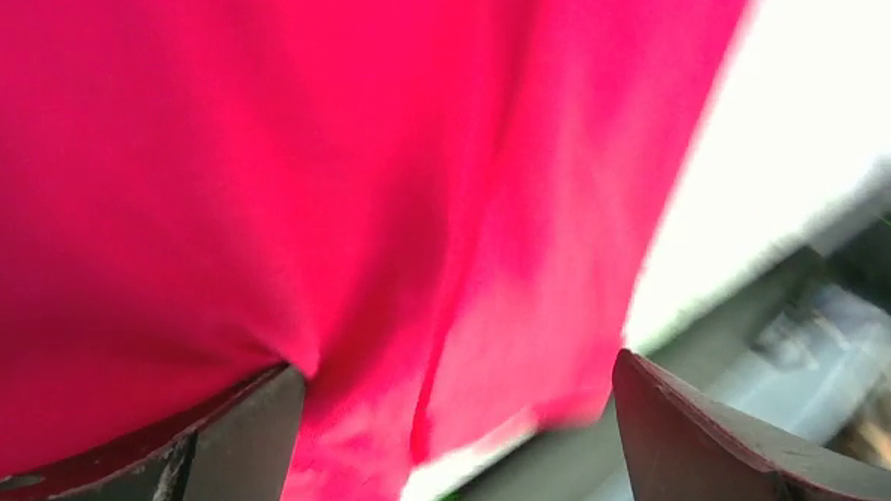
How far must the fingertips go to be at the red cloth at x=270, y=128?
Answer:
Roughly 7.2cm.
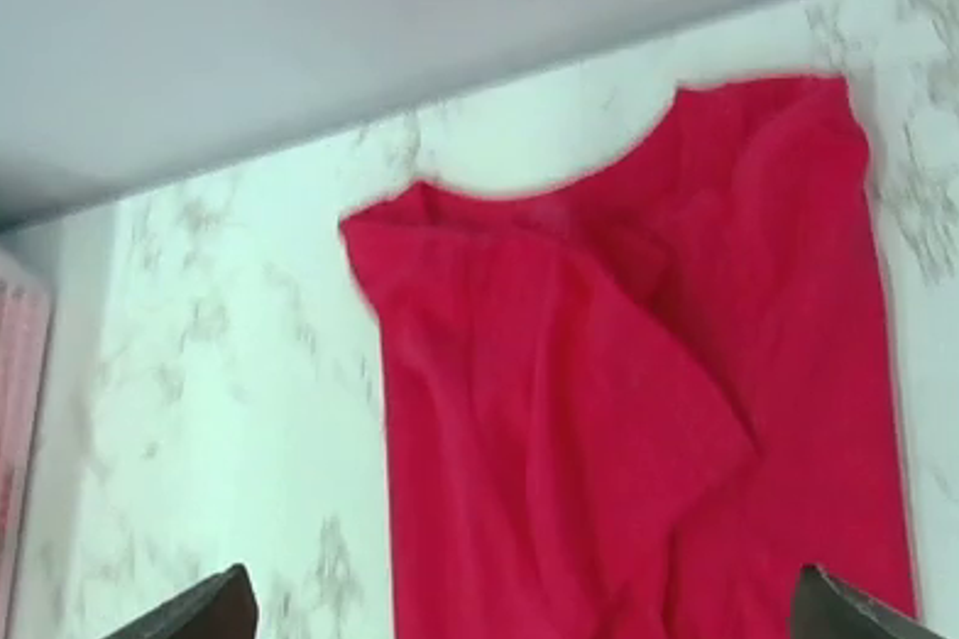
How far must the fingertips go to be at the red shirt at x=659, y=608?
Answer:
Roughly 26.6cm.
